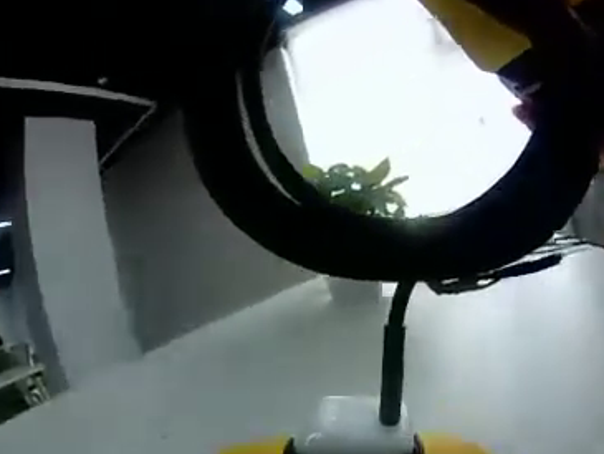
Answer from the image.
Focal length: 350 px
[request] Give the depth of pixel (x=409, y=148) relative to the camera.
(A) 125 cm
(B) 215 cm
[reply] B
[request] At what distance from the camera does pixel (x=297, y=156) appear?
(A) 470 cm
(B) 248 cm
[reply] B
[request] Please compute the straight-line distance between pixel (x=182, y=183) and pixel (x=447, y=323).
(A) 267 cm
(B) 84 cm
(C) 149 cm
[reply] A
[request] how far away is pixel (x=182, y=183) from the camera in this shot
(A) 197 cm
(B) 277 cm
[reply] B
